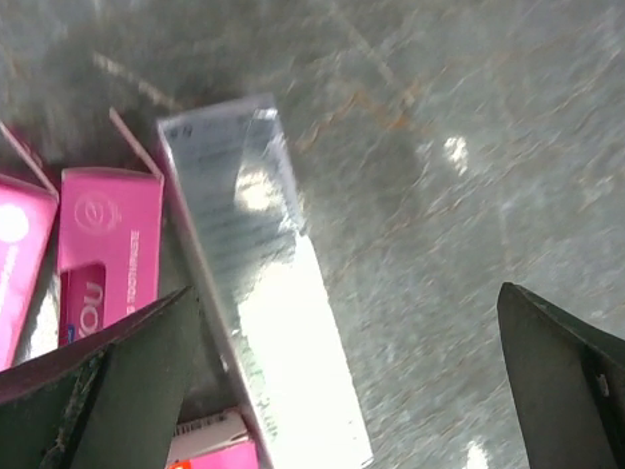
- Checking: how far is the spot at (347, 290) from my camera right now, in metres? Round it.
- 0.26 meters
- Is the spot at (592, 177) nearer to the point the photo was taken from than the spot at (309, 453)? Answer yes or no.
- No
- Say the depth of the spot at (398, 357). Report lengths in metres. Round it.
- 0.28 meters
- Please estimate how far the spot at (44, 282) lies from the spot at (347, 290). Report lengths in metres. Round it.
- 0.13 meters
- What's the camera's distance to the spot at (44, 282), in metres? Round it.
- 0.22 meters
